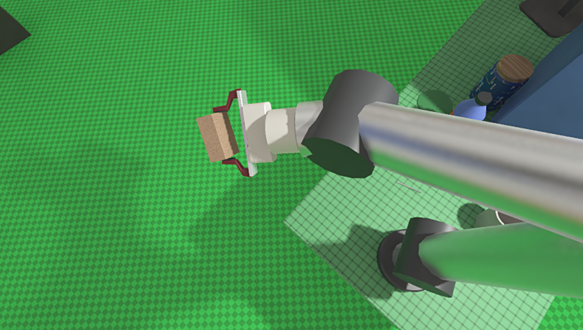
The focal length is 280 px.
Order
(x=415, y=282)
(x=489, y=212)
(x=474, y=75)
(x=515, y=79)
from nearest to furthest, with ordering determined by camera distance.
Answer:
(x=415, y=282), (x=489, y=212), (x=515, y=79), (x=474, y=75)

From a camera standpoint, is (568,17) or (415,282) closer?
(415,282)

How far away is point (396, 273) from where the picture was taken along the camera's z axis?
0.542 meters

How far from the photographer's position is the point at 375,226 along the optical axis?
2.330 feet

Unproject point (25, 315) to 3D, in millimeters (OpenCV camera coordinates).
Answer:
(-1247, 708, 1329)

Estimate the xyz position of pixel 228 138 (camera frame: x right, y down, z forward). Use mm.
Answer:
(-102, -43, 458)

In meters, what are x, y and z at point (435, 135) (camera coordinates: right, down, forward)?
(0.144, -0.029, 0.283)

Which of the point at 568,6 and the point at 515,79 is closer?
the point at 515,79

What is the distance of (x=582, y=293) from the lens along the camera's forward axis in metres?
0.264

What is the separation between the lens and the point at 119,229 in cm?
145.8

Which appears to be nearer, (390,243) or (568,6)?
(390,243)

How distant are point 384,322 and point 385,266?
77.9 cm

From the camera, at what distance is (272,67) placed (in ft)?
5.882

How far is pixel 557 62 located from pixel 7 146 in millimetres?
2485

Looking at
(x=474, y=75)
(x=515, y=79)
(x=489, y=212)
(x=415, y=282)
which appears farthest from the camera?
(x=474, y=75)

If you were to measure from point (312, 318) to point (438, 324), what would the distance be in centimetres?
75.3

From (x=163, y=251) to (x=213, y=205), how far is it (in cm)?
32.2

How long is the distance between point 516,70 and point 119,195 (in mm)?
1743

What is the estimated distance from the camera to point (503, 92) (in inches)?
28.52

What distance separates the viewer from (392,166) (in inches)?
12.89

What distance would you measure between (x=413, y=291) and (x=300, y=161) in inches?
39.12

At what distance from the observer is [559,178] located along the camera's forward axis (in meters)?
0.215

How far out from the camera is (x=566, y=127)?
1.871 ft
